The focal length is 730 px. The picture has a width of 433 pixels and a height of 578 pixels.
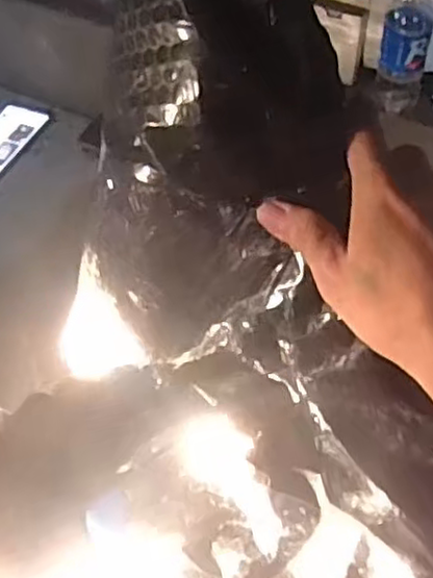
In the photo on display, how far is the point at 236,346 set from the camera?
1.355 ft

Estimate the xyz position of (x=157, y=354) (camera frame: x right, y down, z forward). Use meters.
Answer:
(-0.035, 0.039, 0.448)

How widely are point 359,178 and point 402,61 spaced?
0.474 metres

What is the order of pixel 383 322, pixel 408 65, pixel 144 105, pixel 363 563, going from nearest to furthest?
pixel 383 322 < pixel 144 105 < pixel 363 563 < pixel 408 65

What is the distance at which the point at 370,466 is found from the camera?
387 mm

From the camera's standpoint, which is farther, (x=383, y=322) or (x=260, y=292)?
(x=260, y=292)

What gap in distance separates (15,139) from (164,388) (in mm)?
697

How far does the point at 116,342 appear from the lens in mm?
508

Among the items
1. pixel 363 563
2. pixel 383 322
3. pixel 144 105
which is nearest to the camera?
pixel 383 322

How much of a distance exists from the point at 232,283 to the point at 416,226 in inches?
4.81

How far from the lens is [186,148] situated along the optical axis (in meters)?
0.350

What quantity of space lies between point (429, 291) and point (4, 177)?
0.822 m

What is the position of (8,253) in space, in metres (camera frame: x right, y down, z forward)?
(-0.262, -0.046, 0.940)

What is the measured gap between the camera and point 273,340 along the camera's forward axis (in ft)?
1.307

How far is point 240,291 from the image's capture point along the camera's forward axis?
39.7cm

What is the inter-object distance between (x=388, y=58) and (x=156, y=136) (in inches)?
18.77

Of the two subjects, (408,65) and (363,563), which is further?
(408,65)

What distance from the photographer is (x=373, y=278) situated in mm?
304

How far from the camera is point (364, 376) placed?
362mm

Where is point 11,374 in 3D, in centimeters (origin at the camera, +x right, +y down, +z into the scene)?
(-23.4, 9.7, 86.2)

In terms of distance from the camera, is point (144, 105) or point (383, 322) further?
point (144, 105)

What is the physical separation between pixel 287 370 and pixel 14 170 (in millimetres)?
719

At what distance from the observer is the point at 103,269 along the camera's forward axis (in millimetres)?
453
